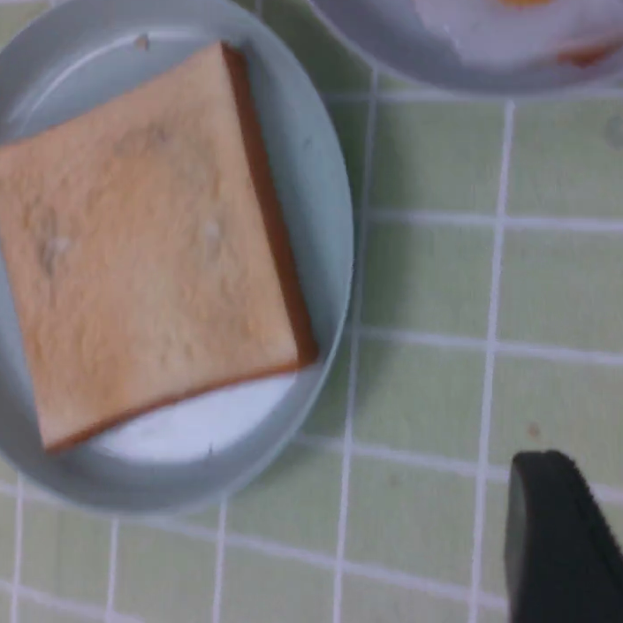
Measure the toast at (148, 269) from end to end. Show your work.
Real span ≈ 11.6 cm
Endpoints: (106, 103), (181, 399)
Span in the image = √((181 - 106)² + (399 - 103)²) = 305 px
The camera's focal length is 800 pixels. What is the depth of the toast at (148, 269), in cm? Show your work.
Depth = focal length × real span / span in the image = 800 × 11.6 / 305 = 30.4 cm
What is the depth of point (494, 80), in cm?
25.8
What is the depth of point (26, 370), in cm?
33.6
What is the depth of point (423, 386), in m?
0.278
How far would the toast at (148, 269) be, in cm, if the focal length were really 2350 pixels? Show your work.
Depth = focal length × real span / span in the image = 2350 × 11.6 / 305 = 89.4 cm
